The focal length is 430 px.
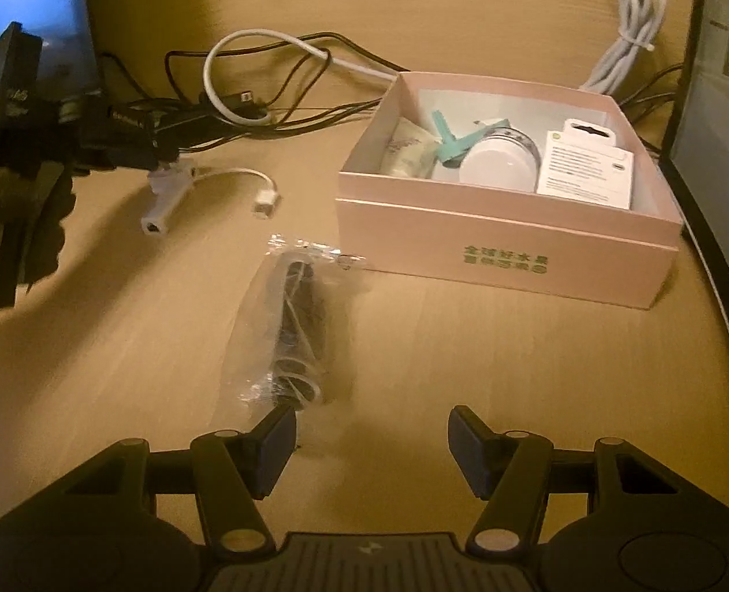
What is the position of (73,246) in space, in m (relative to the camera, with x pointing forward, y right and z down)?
(0.328, -0.267, -0.047)

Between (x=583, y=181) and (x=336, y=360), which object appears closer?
(x=336, y=360)

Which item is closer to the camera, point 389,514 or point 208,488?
point 208,488

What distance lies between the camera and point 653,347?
21.2 centimetres

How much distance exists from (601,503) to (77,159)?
342mm

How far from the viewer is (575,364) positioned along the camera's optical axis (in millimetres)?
212

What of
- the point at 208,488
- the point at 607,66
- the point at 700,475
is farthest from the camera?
the point at 607,66

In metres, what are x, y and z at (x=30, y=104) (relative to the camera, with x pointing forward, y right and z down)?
(0.195, -0.215, -0.126)

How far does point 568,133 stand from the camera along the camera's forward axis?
27.2cm

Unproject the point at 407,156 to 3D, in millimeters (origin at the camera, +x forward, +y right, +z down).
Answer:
(319, 33, -107)

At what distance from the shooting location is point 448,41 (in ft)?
1.212

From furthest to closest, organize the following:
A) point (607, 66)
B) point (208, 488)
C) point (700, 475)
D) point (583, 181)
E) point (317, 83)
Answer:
point (317, 83), point (607, 66), point (583, 181), point (700, 475), point (208, 488)

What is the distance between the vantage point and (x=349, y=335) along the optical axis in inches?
9.35

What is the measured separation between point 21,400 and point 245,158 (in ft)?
0.973

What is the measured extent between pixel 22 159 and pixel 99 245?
0.122 metres

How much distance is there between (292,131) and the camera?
420mm

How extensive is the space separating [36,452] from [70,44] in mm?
376

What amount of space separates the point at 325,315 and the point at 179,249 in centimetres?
13.9

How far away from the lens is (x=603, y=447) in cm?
8.0

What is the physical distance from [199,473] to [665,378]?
237mm

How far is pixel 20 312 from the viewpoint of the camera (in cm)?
27.4

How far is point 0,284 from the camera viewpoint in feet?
0.651
